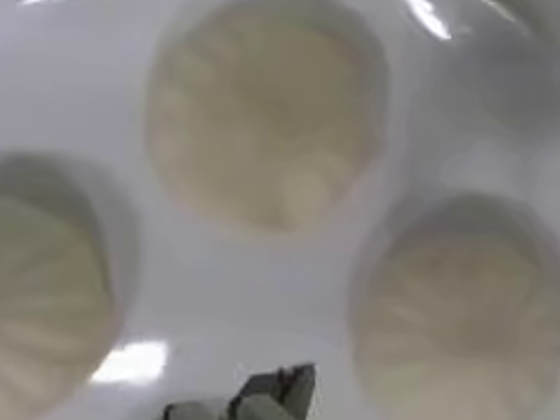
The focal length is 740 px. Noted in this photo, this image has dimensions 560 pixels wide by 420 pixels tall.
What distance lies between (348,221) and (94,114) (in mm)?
100

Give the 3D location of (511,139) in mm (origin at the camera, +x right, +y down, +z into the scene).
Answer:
(88, -27, 271)

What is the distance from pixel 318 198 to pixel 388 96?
0.05 metres

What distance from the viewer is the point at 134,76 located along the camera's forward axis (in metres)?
0.28

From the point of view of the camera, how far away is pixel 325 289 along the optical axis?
28.8 centimetres

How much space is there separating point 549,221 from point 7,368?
0.662 feet

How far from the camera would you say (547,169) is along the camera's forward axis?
268mm

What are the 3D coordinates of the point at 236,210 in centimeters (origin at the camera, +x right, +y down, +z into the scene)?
(-1.5, 0.0, 28.9)

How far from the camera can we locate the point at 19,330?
28.2 centimetres

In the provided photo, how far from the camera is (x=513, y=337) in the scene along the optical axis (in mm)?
279

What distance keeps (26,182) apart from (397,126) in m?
0.14

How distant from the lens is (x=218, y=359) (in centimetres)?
29.3

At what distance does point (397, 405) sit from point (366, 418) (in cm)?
1.3

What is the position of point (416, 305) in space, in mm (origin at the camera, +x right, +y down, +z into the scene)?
(53, 37, 285)

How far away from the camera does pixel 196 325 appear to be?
293 mm

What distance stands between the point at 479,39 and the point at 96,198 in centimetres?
15.3

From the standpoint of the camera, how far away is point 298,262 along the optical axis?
0.29 m

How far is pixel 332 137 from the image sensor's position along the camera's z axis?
283 mm
